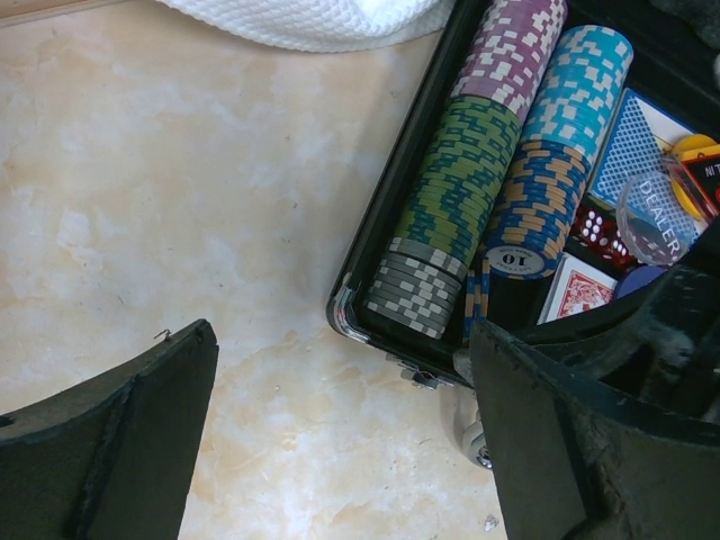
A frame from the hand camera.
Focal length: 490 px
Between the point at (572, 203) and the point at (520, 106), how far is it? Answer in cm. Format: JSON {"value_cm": 5.2}
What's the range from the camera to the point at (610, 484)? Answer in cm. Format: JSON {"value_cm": 7.3}
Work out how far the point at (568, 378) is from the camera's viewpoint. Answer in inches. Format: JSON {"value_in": 3.9}
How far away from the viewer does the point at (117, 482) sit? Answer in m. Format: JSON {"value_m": 0.082}
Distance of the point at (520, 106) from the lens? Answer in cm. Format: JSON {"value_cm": 22.8}
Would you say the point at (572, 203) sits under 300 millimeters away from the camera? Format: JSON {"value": true}
